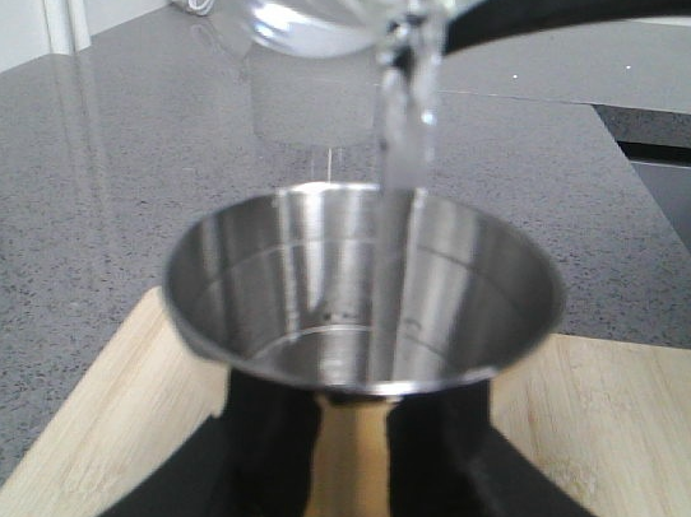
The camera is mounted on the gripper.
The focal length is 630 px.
How far does the surface at [624, 493] lie from the point of view of this shot, in cm? Just the number.
22.3
Which one is closer up, the surface at [366, 432] or the surface at [421, 290]?
surface at [366, 432]
distance from camera to the surface at [669, 321], in cm? Just the number.
34.2
What's the distance from my viewpoint to the surface at [177, 423], in cm? Just the number.
23.7
How much distance separates the camera from the surface at [114, 157], in cm? Just the number.
48.7
how far away is the surface at [421, 290] from the surface at [106, 125]
Report lengths in cm. Just the number.
51.5
What is the depth value of the surface at [106, 125], in cm? Just the number.
54.5
Say how far the surface at [114, 157] is from the surface at [177, 423]. Report lengths in cm. Just the number.
30.9
